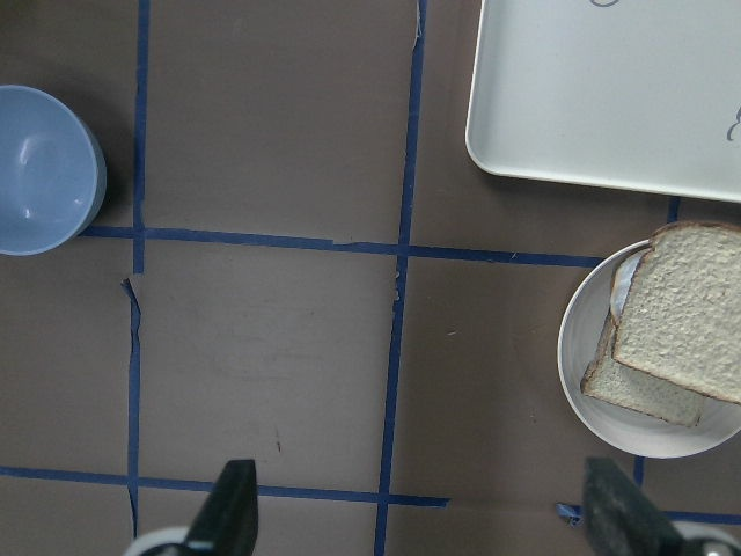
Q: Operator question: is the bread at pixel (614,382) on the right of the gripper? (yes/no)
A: yes
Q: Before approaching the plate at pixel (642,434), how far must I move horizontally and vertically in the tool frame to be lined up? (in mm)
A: It's 231 mm right and 121 mm down.
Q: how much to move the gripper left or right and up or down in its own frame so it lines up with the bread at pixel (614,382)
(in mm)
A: It's 202 mm right and 71 mm down in the gripper's frame.
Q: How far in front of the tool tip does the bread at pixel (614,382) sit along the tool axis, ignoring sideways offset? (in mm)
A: Around 319 mm forward.
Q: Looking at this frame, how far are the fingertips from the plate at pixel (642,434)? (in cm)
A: approx 41.3 cm
